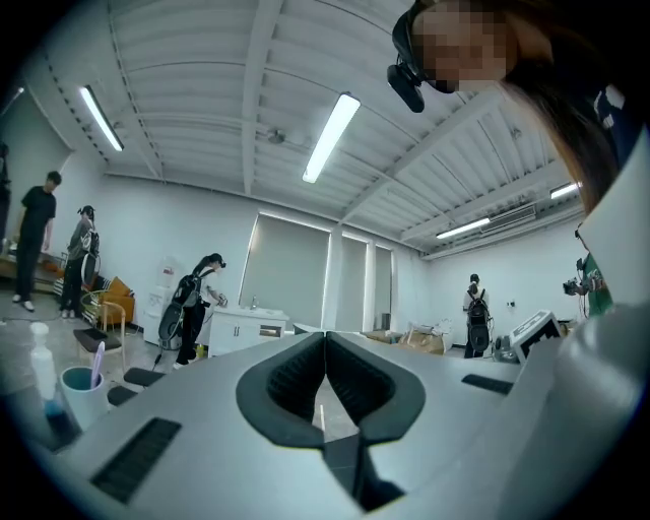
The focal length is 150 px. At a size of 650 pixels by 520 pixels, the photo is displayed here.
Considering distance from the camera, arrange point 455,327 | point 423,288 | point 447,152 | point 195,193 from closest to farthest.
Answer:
point 447,152, point 195,193, point 455,327, point 423,288

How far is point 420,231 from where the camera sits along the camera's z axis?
3715 mm

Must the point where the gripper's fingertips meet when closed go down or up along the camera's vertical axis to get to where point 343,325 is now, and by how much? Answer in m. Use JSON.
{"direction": "down", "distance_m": 1.590}

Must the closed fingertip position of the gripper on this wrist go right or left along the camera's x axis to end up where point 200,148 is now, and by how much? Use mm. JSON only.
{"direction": "left", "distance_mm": 2243}

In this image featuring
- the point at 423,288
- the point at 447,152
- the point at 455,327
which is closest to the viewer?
the point at 447,152

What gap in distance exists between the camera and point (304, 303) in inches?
131.50

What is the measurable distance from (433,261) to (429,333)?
3.508 meters

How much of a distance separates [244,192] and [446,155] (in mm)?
3784

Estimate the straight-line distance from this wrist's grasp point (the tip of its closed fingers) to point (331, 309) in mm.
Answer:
3518

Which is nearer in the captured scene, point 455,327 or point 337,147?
point 337,147

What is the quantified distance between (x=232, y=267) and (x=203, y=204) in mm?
1586

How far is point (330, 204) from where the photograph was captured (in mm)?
3512

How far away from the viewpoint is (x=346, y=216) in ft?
11.542

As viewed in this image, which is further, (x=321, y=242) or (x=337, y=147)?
(x=321, y=242)

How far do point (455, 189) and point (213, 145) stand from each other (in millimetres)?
4504

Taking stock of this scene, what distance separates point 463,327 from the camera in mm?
3512

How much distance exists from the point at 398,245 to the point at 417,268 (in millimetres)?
1163

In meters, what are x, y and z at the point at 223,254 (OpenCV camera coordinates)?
(-2.120, -0.089, 2.810)

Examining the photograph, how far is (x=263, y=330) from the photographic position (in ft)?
7.253

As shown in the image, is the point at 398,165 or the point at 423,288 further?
the point at 423,288

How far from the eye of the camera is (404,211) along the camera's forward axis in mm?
3372

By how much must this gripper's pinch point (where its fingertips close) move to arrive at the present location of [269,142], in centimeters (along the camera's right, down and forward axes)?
(-89.6, -185.5, 185.0)

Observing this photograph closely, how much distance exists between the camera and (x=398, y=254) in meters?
4.570

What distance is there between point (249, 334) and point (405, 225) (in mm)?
4433

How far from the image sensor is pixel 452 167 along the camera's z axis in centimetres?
190.5

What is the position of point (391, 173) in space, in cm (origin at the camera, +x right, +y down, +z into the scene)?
(105.1, -139.9, 220.5)

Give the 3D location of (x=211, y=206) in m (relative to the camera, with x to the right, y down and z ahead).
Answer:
(-2.537, -1.150, 2.818)
